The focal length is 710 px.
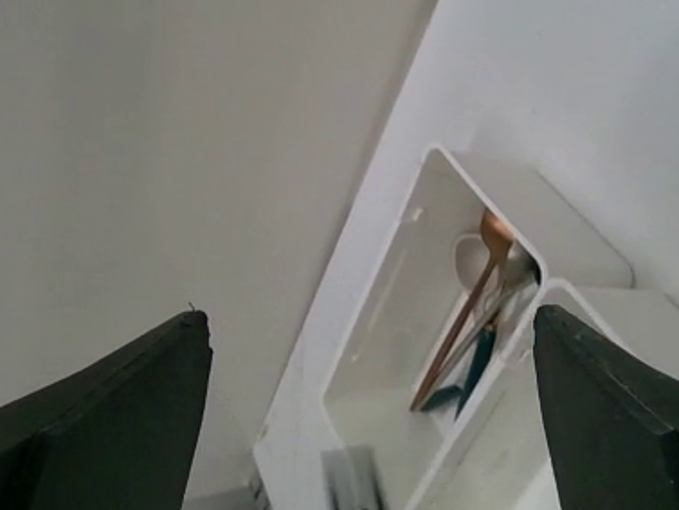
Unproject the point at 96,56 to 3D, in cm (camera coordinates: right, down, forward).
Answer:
(-17.9, -14.7, 53.6)

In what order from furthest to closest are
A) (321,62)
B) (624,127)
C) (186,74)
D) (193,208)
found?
(193,208)
(321,62)
(186,74)
(624,127)

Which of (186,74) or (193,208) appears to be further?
(193,208)

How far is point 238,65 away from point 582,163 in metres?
0.288

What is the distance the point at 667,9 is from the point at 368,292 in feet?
0.921

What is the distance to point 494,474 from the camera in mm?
495

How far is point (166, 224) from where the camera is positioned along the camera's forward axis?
0.669 metres

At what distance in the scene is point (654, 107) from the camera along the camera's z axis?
1.364ft

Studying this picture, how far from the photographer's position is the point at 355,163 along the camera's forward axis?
70.8cm

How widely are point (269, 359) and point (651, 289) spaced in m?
0.534

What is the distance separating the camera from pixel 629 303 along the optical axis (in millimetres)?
377

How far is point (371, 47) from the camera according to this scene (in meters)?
0.622

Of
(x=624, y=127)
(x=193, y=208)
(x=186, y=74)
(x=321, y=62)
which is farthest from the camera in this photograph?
(x=193, y=208)

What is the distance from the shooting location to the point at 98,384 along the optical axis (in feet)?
0.342

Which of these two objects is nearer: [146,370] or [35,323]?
[146,370]

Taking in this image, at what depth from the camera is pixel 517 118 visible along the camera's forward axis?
1.708ft

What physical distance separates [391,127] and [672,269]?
329 mm

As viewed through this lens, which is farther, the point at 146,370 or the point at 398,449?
the point at 398,449

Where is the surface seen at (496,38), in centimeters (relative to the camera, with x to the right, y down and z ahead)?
(12.2, -16.8, 54.0)

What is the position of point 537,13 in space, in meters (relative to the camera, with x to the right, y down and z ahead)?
(0.144, -0.175, 0.500)

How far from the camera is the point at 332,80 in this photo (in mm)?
630

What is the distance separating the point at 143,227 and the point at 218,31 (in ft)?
0.653
